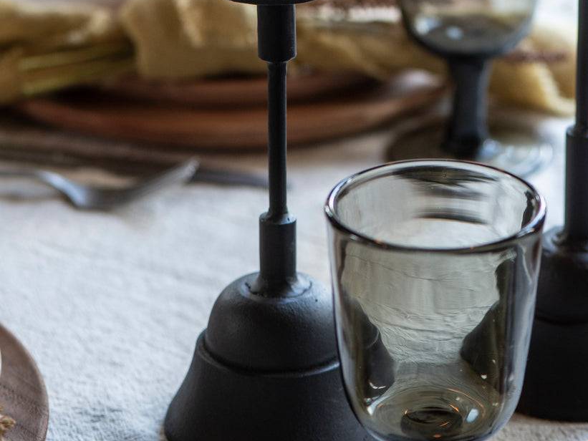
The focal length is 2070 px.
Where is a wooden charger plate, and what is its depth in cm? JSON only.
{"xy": [234, 117], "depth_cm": 105.1}
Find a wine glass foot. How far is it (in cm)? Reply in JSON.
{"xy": [493, 152], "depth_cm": 102.8}
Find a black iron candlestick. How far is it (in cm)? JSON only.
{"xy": [271, 308], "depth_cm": 81.6}
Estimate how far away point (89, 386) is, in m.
0.870
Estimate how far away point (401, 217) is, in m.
0.773
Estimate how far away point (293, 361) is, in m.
0.813
